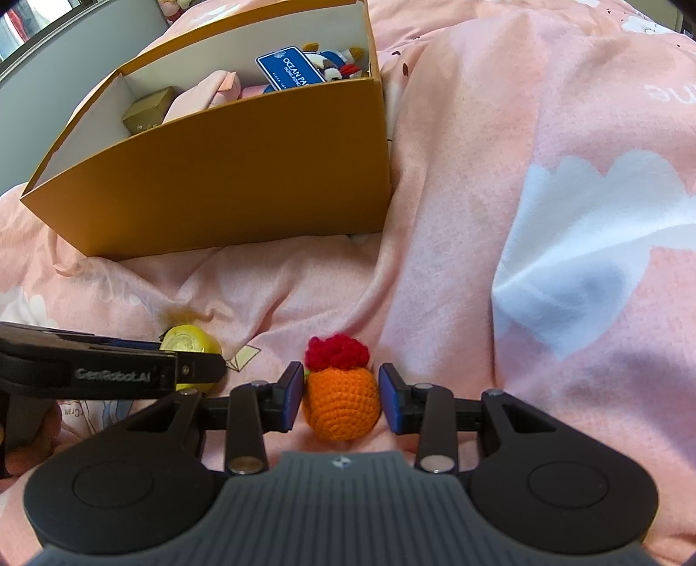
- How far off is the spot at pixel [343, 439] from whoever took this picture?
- roughly 13 centimetres
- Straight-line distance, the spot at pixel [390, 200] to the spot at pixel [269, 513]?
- roughly 18 centimetres
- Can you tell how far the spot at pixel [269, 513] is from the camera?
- roughly 4 centimetres
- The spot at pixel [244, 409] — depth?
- roughly 8 centimetres
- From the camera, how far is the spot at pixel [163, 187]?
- roughly 17 centimetres
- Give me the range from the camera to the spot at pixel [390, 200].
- roughly 19 centimetres
